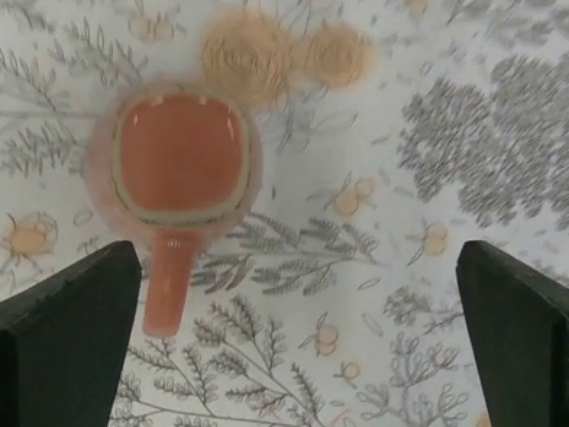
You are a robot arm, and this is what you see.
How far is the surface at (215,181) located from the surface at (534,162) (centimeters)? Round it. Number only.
19
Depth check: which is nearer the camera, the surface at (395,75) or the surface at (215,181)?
surface at (215,181)
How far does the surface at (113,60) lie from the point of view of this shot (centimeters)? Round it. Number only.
26
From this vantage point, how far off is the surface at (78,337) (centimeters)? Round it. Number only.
11
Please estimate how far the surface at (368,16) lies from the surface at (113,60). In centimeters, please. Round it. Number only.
12
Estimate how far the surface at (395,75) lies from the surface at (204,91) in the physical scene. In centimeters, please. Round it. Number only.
9
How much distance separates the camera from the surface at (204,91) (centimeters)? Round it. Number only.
27
